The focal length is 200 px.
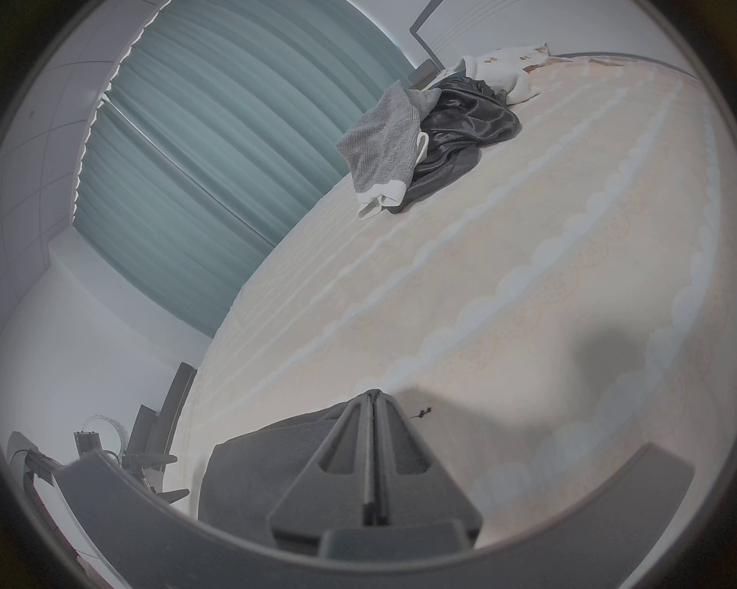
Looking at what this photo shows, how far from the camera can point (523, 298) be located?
0.288 ft

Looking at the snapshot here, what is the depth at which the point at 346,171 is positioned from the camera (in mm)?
1301

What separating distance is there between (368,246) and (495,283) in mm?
169

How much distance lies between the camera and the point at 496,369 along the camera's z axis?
0.08 metres

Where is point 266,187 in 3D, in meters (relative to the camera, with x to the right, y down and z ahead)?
(-0.763, -0.802, 1.279)

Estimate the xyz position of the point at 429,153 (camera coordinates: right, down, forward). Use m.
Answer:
(0.081, -0.187, 0.223)

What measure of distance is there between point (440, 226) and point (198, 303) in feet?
8.34

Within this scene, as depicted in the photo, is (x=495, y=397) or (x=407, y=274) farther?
(x=407, y=274)

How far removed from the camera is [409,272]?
16.4 centimetres

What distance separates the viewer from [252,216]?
1394 mm

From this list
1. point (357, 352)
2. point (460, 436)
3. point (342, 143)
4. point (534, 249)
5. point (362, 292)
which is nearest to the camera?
point (460, 436)

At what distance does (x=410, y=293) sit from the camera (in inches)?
5.89

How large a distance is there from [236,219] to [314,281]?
156.9 centimetres

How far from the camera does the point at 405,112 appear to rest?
0.694 feet

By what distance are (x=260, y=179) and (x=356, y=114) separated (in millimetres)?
825

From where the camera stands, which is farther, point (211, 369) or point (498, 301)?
point (211, 369)

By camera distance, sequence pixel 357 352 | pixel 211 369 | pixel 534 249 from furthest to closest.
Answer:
pixel 211 369 > pixel 357 352 > pixel 534 249

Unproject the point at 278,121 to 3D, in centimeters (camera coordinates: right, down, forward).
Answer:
(-60.3, -116.9, 100.4)

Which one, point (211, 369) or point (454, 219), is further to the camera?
point (211, 369)

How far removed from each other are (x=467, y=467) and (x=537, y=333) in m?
0.07

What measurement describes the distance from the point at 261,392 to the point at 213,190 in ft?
5.63

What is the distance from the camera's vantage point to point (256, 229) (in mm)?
1462

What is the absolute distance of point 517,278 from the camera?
96mm
